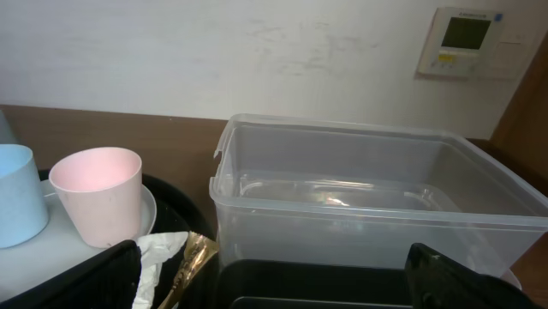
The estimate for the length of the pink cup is 10 centimetres.
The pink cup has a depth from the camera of 29 centimetres.
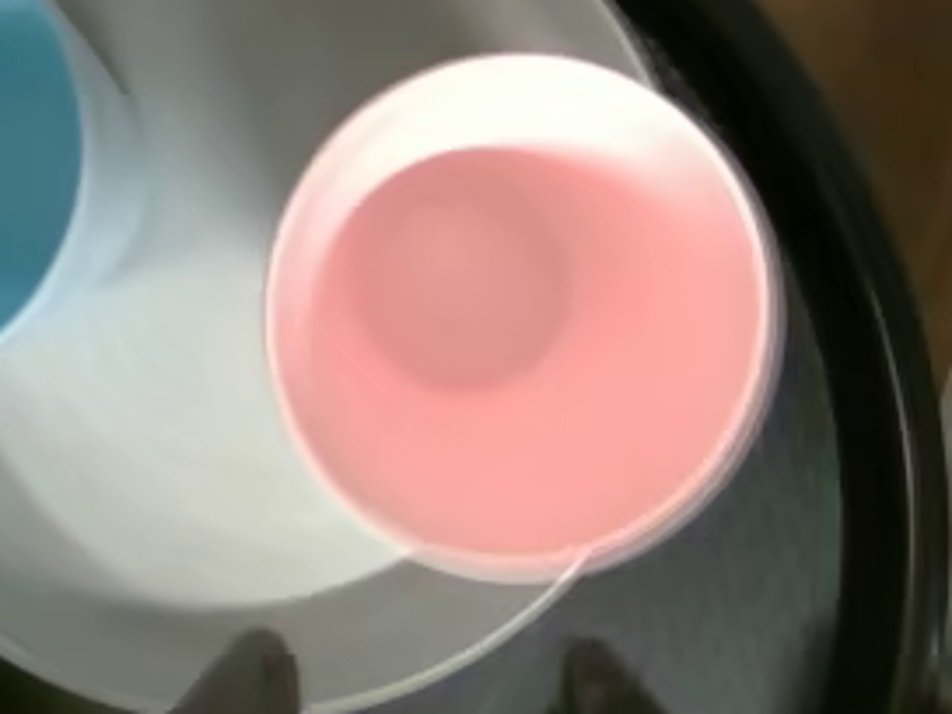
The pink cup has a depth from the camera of 25 centimetres.
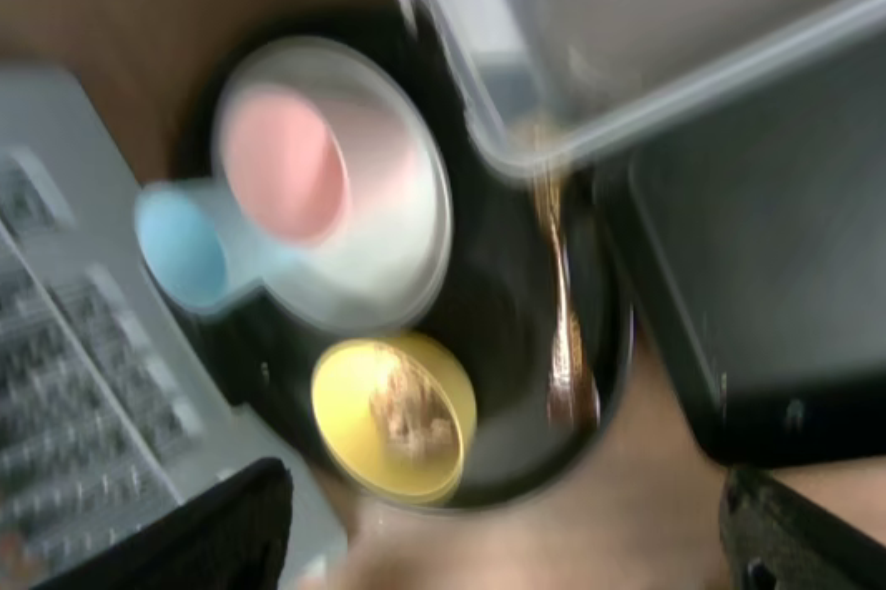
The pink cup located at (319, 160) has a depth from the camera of 27 centimetres.
